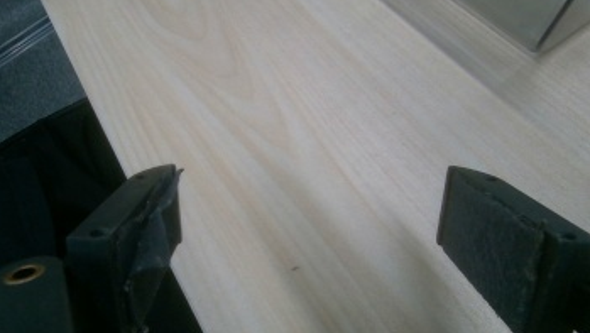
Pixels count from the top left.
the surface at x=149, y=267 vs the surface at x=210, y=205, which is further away the surface at x=210, y=205
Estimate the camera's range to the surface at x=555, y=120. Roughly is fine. 0.14 m
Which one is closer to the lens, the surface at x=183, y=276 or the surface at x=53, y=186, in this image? the surface at x=183, y=276
